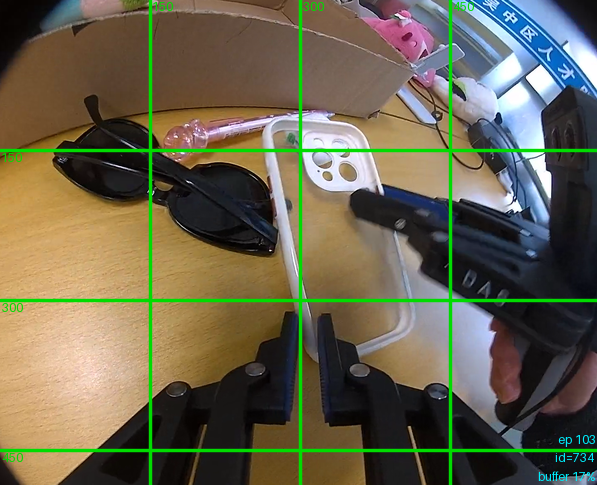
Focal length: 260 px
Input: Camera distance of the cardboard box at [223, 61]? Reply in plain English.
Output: The z-distance from the camera to the cardboard box at [223, 61] is 123 mm.
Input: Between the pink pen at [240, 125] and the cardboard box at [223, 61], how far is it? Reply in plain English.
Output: The actual distance between the cardboard box at [223, 61] and the pink pen at [240, 125] is close to 47 mm.
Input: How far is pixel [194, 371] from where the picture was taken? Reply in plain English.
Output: From the viewpoint of this photo, pixel [194, 371] is 100 mm away.
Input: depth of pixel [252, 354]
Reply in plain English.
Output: The distance from the camera to pixel [252, 354] comes out to 115 mm.
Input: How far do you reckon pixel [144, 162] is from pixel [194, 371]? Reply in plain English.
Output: Measured point to point, pixel [144, 162] and pixel [194, 371] are 101 mm apart.
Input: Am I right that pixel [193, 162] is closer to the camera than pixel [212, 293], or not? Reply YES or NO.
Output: NO
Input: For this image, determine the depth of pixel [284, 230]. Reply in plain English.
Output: Seen from the camera, pixel [284, 230] lies at a depth of 133 mm.
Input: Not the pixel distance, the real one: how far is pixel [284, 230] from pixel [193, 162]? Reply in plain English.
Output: The straight-line distance between pixel [284, 230] and pixel [193, 162] is 73 mm.
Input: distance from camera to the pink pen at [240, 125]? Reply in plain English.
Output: The pink pen at [240, 125] sits 156 mm from the camera.
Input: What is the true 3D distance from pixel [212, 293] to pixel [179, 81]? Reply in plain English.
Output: The direct distance between pixel [212, 293] and pixel [179, 81] works out to 131 mm.
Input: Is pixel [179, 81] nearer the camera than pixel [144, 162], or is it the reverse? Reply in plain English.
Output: Comparing pixel [179, 81] with pixel [144, 162], the nearer to the camera is pixel [144, 162].
